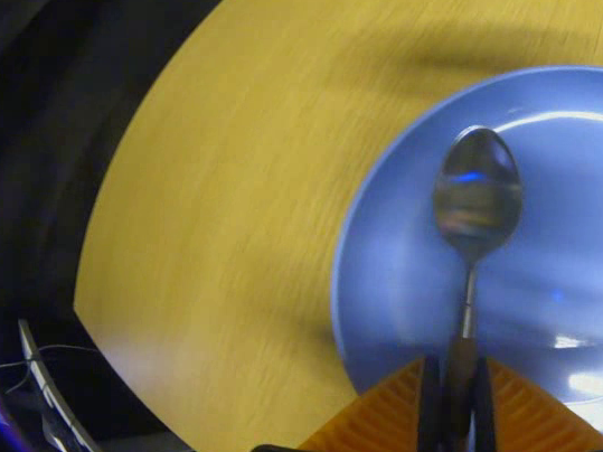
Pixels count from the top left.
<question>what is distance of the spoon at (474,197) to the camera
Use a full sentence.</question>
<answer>In this image, the depth of the spoon at (474,197) is roughly 0.135 m.</answer>
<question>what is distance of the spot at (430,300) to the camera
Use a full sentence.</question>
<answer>In this image, the depth of the spot at (430,300) is roughly 0.152 m.</answer>
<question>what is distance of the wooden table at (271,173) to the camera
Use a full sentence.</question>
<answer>In this image, the depth of the wooden table at (271,173) is roughly 0.245 m.</answer>
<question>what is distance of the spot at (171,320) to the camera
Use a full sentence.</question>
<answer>In this image, the depth of the spot at (171,320) is roughly 0.277 m.</answer>
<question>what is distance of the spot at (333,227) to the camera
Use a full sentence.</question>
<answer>In this image, the depth of the spot at (333,227) is roughly 0.206 m.</answer>
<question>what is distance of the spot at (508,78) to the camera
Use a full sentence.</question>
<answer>In this image, the depth of the spot at (508,78) is roughly 0.130 m.</answer>
